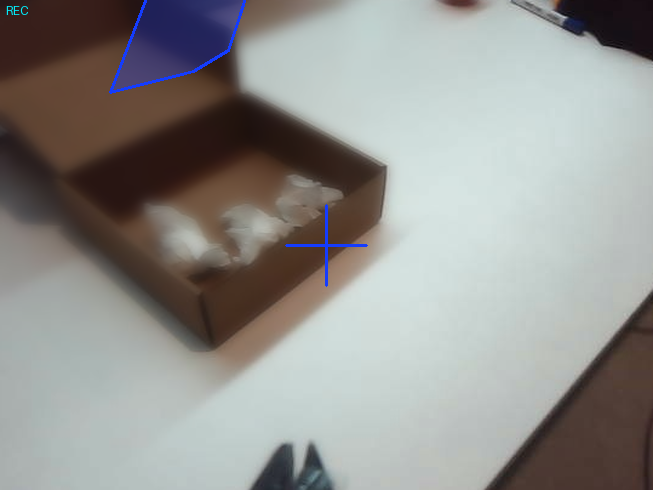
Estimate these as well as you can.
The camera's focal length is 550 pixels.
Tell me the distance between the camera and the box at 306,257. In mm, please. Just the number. 450
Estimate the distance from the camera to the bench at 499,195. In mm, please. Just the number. 546
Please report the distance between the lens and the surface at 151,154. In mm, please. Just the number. 516
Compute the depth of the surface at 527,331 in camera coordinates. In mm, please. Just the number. 430
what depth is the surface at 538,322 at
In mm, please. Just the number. 436
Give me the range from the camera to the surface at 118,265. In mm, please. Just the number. 468
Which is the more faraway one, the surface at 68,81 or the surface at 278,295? surface at 68,81
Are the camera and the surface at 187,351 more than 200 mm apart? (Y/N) Y
